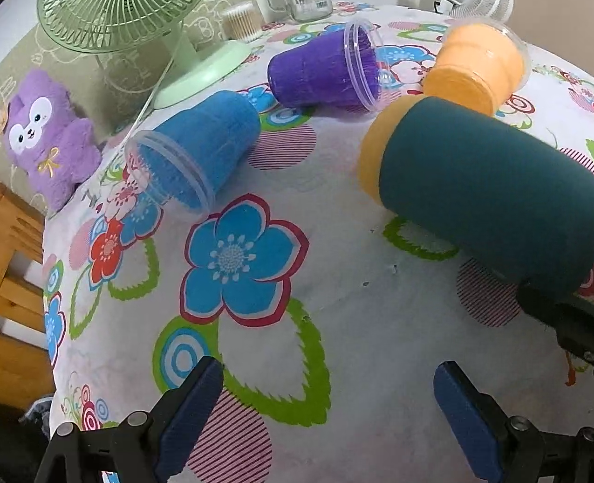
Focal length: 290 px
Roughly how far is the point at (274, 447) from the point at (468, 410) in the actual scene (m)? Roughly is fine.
0.09
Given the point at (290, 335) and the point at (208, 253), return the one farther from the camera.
point at (208, 253)
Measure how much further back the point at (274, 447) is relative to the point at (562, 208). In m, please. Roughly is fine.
0.04
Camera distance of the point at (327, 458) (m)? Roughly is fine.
0.10
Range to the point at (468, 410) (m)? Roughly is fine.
0.07
